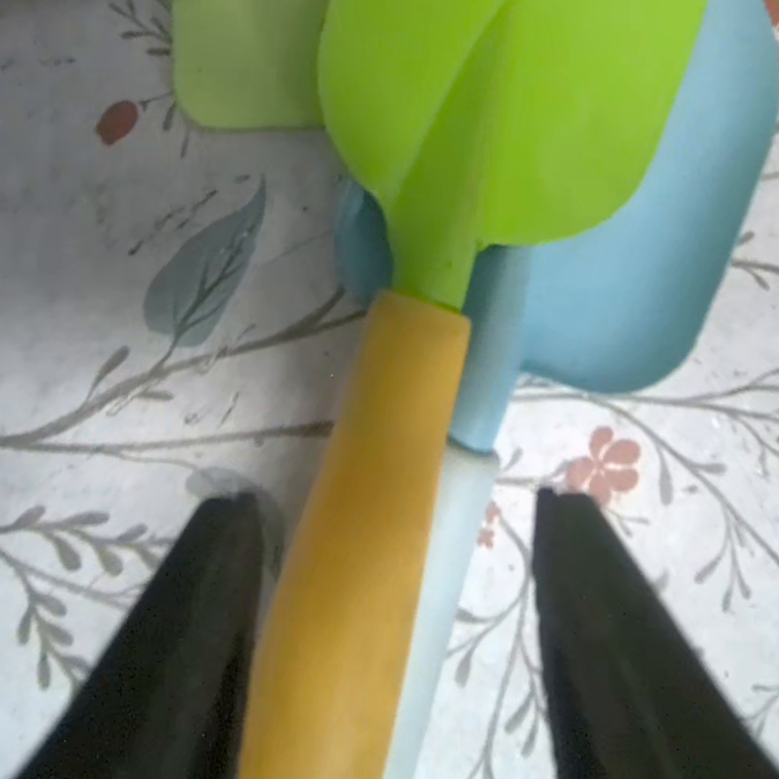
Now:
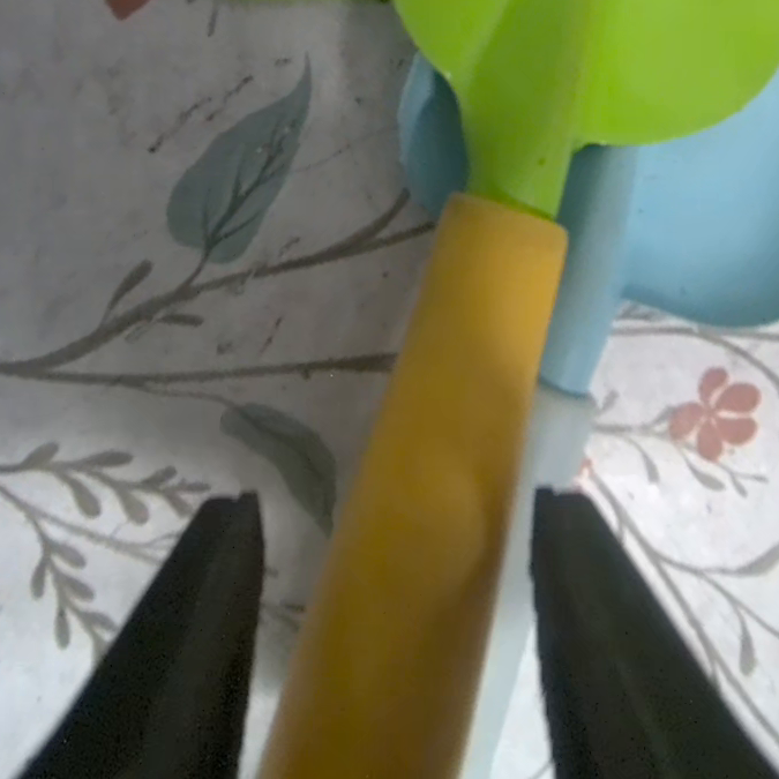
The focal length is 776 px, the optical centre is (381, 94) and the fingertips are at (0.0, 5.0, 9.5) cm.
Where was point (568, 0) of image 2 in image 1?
[471, 132]
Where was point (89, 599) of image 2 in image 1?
[68, 644]
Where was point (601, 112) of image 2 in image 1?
[500, 219]
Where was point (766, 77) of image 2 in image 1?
[634, 187]
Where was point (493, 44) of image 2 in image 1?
[412, 169]
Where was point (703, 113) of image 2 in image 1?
[584, 217]
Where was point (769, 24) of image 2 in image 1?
[634, 145]
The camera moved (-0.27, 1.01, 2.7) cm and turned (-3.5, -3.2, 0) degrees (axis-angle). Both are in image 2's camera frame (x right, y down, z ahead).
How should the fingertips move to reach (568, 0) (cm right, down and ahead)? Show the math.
Match in image 1: (471, 132)
Lens distortion: small, but non-square pixels can throw off triangulation
Estimated depth ≈ 9.9 cm
Right of the camera = (x − centre x) × depth ÷ focal length = (568 − 381) × 9.9 ÷ 776 = 2.4 cm
Down from the camera = (y − centre y) × depth ÷ focal length = (0 − 94) × 9.9 ÷ 776 = -1.2 cm
From the fingertips = (right, down, depth) − fingertips = (2.4, -1.2, 9.9) − (0.0, 5.0, 9.5) = (2.4, -6.2, 0.4) cm
Would closing now pinch that exact spot? no
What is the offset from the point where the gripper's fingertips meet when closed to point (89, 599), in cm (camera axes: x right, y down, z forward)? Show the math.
Match in image 1: (68, 644)
Lens distortion: small
Without the rotation = (68, 644) rotated by (3.5, 3.2, 0) degrees = (128, 566)
Parallax in x = 128 − 89 = 39 px
Pixels from centre = 128 − 381 = -253 px
Depth = (focal length × move right − pixels from centre × move ahead) ÷ parallax = (776 × (-0.27) − (-253) × 2.7) ÷ 39 = (-209.52 − (-683.1)) ÷ 39 = 473.58 ÷ 39 = 12.1 cm
Right of the camera ≈ -4.6 cm
Down from the camera ≈ 7.4 cm
From the fingertips = (right, down, depth) − fingertips = (-4.6, 7.4, 12.1) − (0.0, 5.0, 9.5) = (-4.6, 2.4, 2.6) cm
Would closing now pinch that exact spot? no
